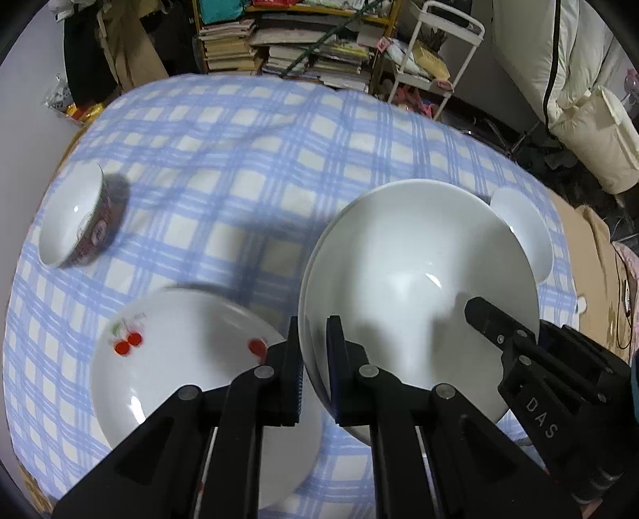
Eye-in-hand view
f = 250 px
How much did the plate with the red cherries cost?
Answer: The photo can't show its price.
Nearer to camera: the spot at [443, 231], or the spot at [277, 192]?
Answer: The spot at [443, 231].
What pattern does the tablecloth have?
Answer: It has a blue and white checked pattern.
Which object, the spot at [144, 328] or the blue checked cloth near [247, 130], has more distance to the camera?
Answer: The blue checked cloth near [247, 130].
depth from camera for the held bowl near [524, 227]
Answer in cm.
Answer: 22.7 centimeters.
camera to the spot at [294, 239] distance pls
Answer in cm.
Answer: 21.2 centimeters.
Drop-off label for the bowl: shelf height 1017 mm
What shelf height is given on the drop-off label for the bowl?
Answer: 1017 mm
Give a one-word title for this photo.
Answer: Tableware
